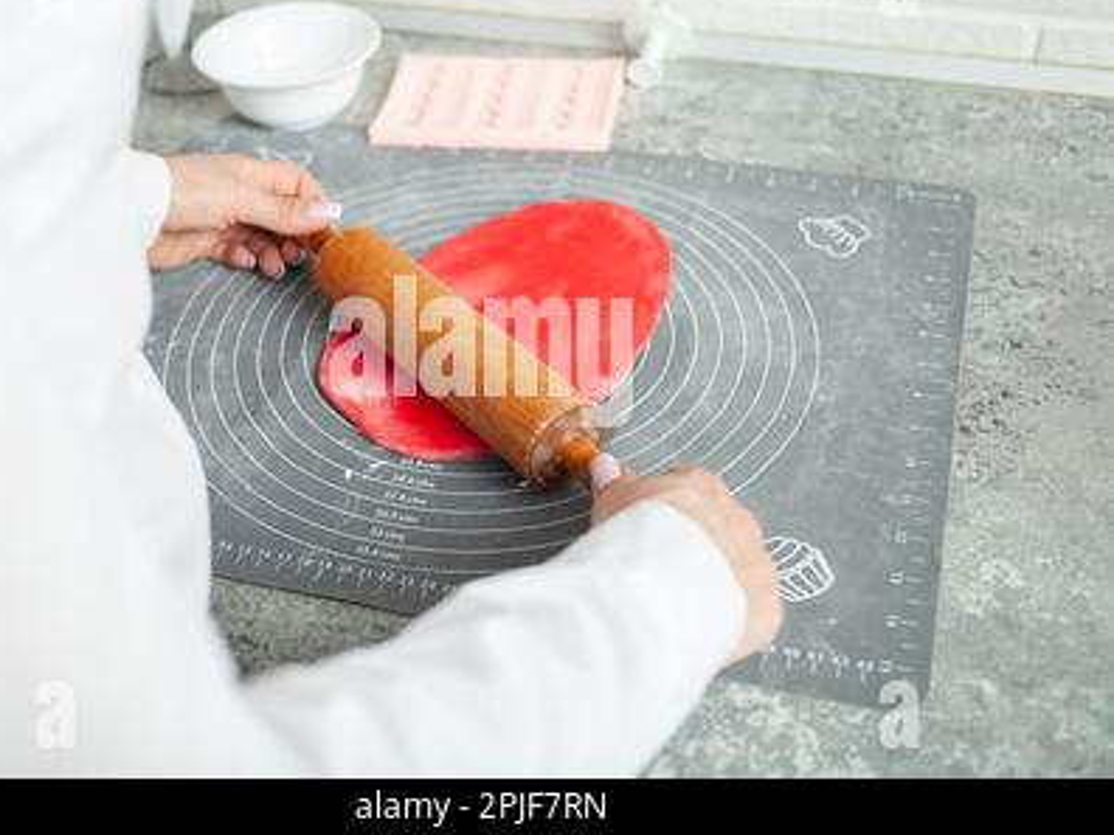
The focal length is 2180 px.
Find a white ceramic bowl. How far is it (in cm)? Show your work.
Location: (288, 60)
Edge pixels: (198, 68), (378, 46)
Apparent span = √((378 - 198)² + (68 - 46)²) = 181 px
True span ≈ 11.9 cm
Depth = focal length · true span / apparent span = 2180 · 11.9 / 181 = 143.3 cm
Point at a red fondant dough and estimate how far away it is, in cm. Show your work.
Location: (519, 274)
Edge pixels: (350, 420), (651, 223)
Apparent span = √((651 - 350)² + (420 - 223)²) = 360 px
True span ≈ 20.8 cm
Depth = focal length · true span / apparent span = 2180 · 20.8 / 360 = 126.0 cm
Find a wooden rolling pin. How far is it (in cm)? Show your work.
Location: (490, 414)
Edge pixels: (322, 231), (589, 468)
Apparent span = √((589 - 322)² + (468 - 231)²) = 357 px
True span ≈ 18.3 cm
Depth = focal length · true span / apparent span = 2180 · 18.3 / 357 = 111.7 cm
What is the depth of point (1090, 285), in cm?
121.9
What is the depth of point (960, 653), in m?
1.031
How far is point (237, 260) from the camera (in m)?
1.292
